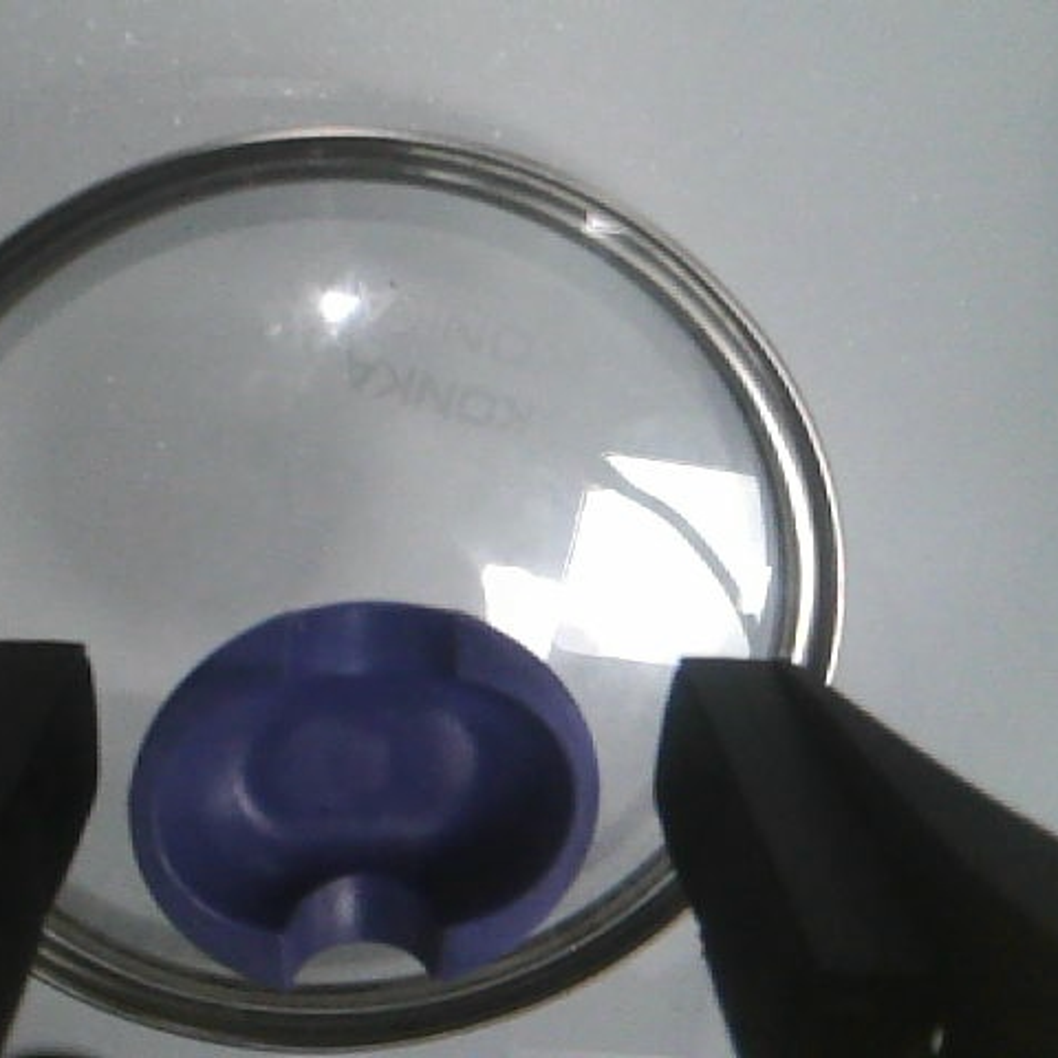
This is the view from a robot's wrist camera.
the dark blue knob, width
Give it in mm. A rough figure will do. Number only.
59

What's the camera depth reading for the dark blue knob in mm? A rough figure will do. Number only.
138

